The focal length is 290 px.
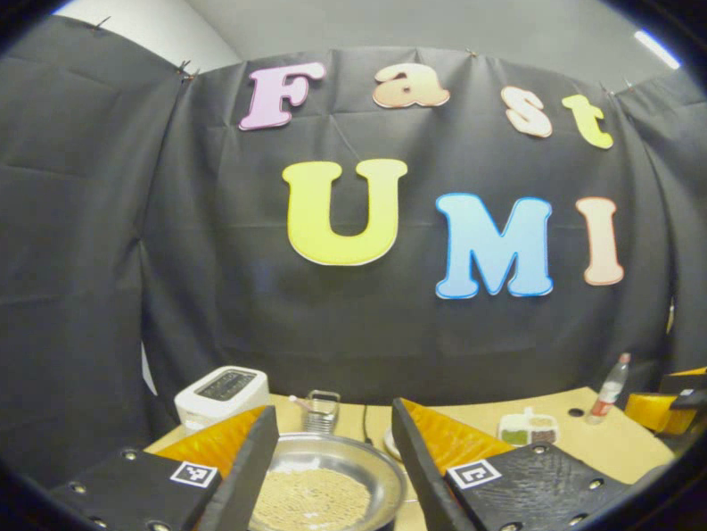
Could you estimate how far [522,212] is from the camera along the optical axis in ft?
2.452

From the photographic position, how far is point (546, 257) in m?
0.739

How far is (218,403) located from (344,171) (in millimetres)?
754

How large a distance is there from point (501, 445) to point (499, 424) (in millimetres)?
745

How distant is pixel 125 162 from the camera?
693 millimetres

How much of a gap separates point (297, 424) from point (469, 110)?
119.6 cm

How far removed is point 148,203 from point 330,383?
974 millimetres

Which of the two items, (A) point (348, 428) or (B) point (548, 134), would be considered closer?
(A) point (348, 428)

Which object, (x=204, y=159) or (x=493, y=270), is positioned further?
(x=204, y=159)

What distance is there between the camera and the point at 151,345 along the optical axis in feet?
2.673

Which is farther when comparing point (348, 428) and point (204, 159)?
point (204, 159)

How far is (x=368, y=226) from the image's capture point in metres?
0.786

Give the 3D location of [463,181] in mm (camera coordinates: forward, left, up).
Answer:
(767, -327, 280)

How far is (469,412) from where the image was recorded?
2.271 ft

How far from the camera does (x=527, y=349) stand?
74.4 cm

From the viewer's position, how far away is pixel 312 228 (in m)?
0.802

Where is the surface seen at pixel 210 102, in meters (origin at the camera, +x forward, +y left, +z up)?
(0.858, 0.559, 0.749)
